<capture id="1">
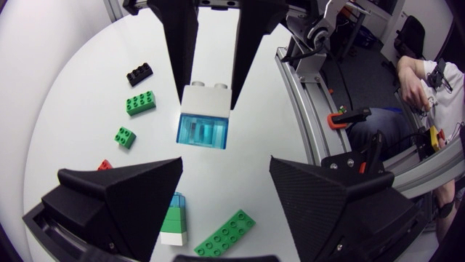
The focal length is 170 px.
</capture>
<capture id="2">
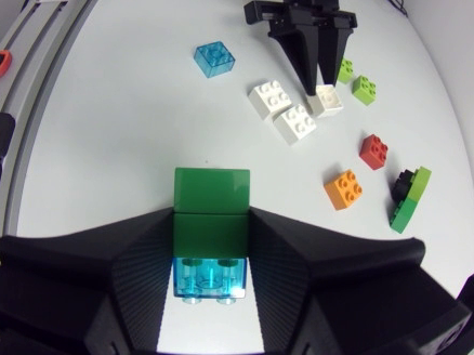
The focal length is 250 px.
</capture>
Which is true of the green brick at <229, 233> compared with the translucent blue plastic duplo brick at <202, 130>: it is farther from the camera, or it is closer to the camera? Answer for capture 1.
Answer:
Farther
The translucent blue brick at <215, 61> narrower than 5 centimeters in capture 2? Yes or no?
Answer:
Yes
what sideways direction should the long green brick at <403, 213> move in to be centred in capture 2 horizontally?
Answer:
Left
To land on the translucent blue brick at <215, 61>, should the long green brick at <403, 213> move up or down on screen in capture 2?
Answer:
Up
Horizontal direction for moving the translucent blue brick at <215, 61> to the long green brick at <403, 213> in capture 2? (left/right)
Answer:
Right
